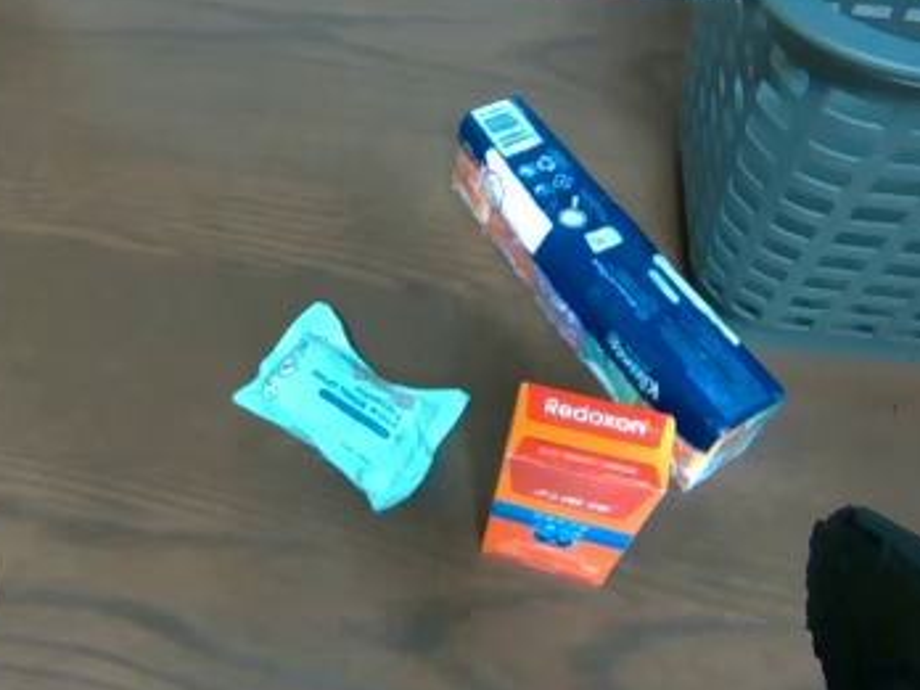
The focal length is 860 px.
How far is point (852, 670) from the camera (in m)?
0.086
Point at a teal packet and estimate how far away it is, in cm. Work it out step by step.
Pixel: (376, 421)
Edges: (278, 342), (429, 458)
Apparent span = sqrt((429 - 278)^2 + (458 - 342)^2) = 190 px
Actual span: about 11.7 cm
Distance from the camera = focal length * actual span / apparent span = 860 * 11.7 / 190 = 53.0 cm
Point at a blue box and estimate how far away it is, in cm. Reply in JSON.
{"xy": [664, 355], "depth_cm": 47.1}
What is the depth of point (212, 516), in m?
0.496
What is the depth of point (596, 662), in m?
0.447
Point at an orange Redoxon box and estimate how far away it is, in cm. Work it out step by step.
Pixel: (588, 456)
Edges: (503, 468), (655, 504)
Apparent span = sqrt((655 - 503)^2 + (504 - 468)^2) = 156 px
Actual span: about 6.6 cm
Distance from the camera = focal length * actual span / apparent span = 860 * 6.6 / 156 = 36.4 cm
